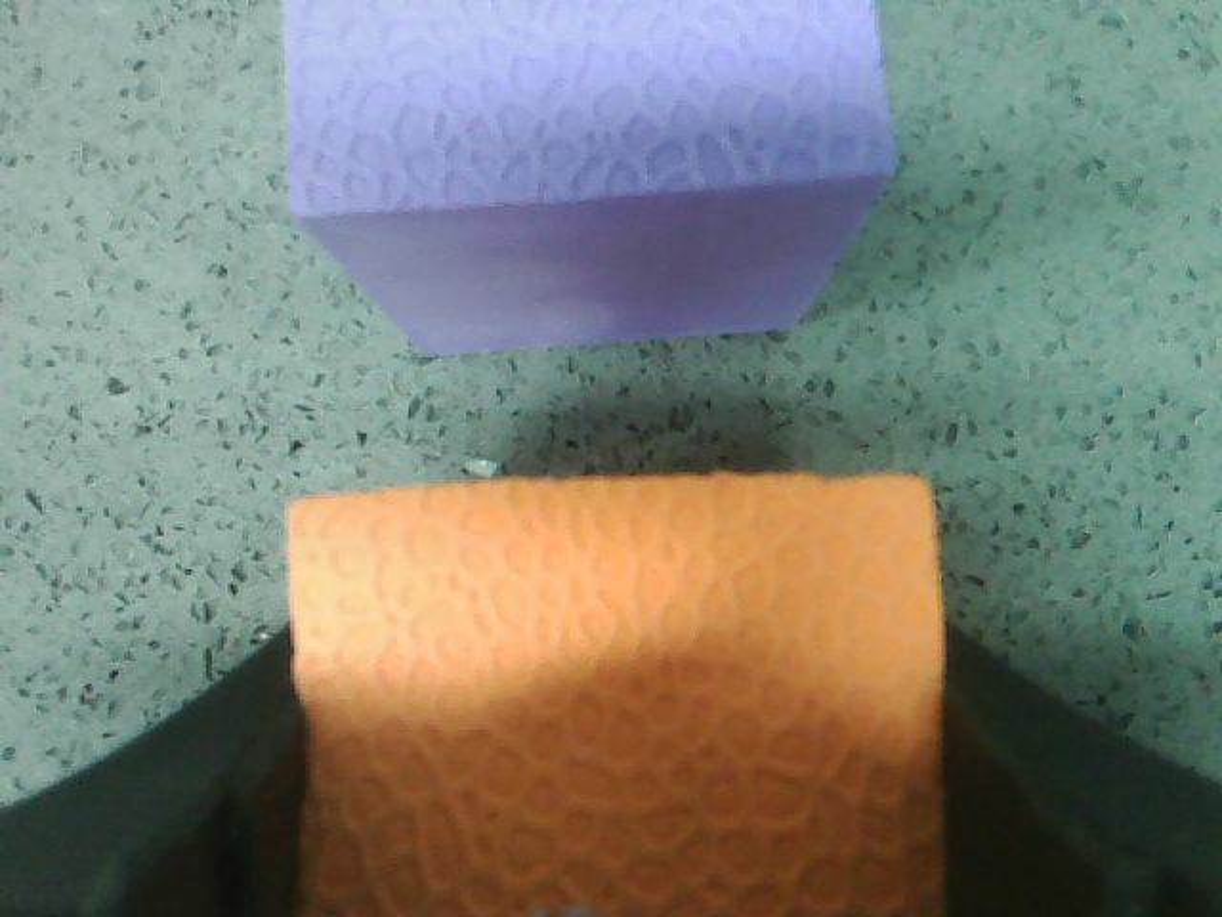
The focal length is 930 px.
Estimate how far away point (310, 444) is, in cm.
14.9
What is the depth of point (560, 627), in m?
0.083
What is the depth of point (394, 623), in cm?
8.4
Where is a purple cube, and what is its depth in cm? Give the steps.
Pixel: (531, 172)
Opposite edges: (291, 176), (888, 176)
Span in the image = 888 − 291 = 597 px
True span ≈ 5.9 cm
Distance from the camera = focal length × true span / span in the image = 930 × 5.9 / 597 = 9.2 cm
